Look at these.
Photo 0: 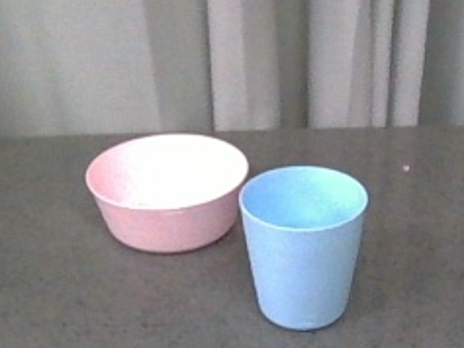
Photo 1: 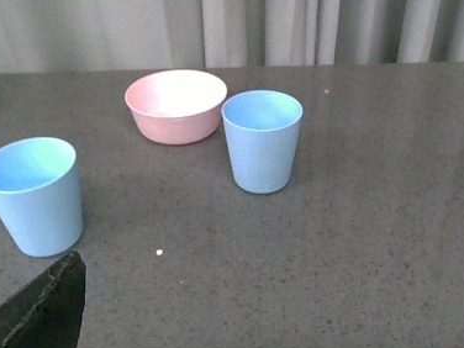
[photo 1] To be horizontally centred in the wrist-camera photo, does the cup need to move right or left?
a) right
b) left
a
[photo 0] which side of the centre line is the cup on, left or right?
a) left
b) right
b
